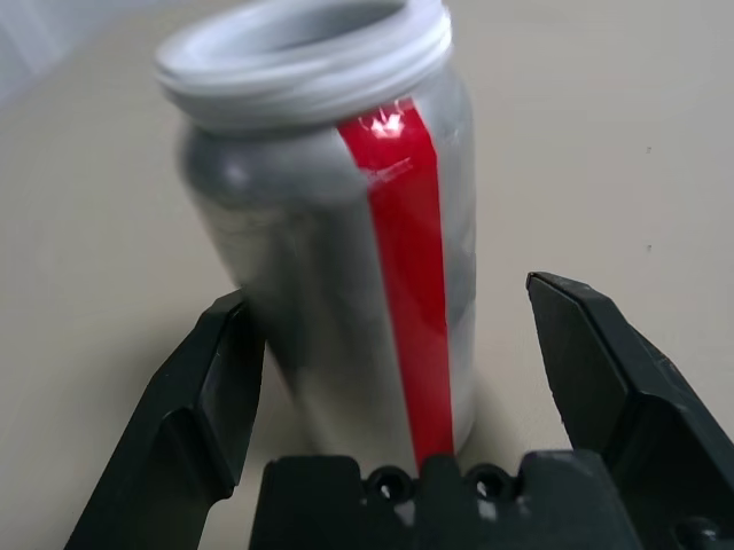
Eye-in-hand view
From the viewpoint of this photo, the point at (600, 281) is 18.7 cm away.
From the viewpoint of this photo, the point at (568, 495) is 6.1 cm away.
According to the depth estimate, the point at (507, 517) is 5.9 cm from the camera.
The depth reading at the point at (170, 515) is 7.3 cm.
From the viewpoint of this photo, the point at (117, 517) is 6.1 cm away.
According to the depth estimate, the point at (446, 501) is 6.0 cm from the camera.
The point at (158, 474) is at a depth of 7.1 cm.
